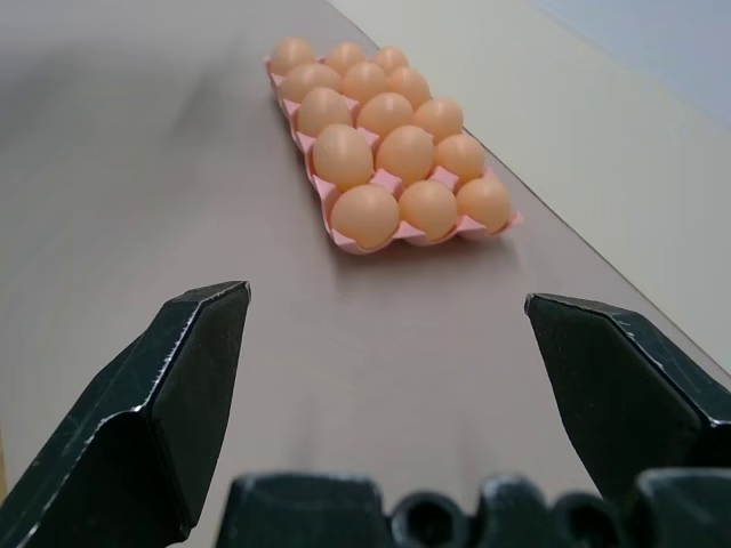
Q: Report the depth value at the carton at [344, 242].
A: 270 mm
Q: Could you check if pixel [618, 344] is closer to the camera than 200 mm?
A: Yes
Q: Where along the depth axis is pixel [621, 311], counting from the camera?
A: 75 mm
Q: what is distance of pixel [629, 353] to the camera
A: 68 mm
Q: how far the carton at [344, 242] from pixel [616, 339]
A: 207 mm
